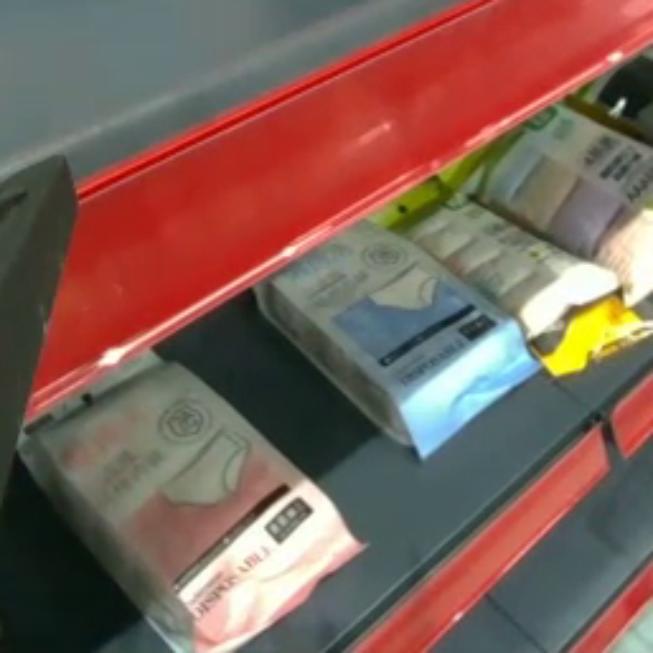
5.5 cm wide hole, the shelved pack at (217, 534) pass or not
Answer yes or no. No
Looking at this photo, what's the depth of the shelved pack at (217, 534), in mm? Maybe 507 mm.
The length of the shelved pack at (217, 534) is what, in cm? Roughly 19.0 cm.
